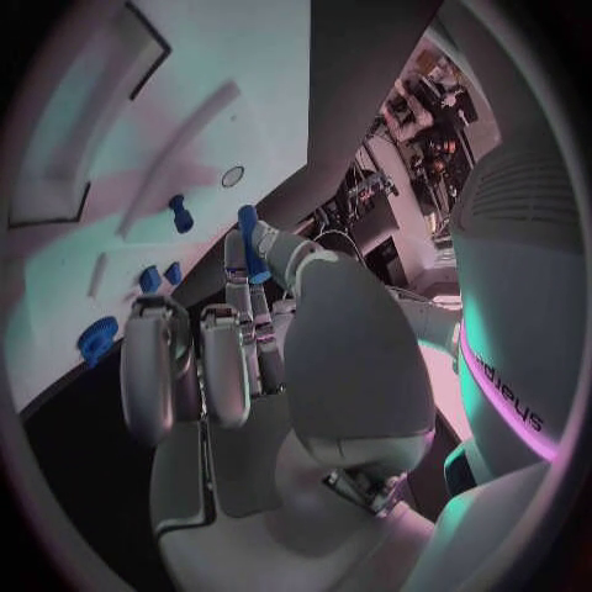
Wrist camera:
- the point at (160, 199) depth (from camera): 8 cm
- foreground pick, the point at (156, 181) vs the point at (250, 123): the point at (156, 181)
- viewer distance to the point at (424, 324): 34 cm
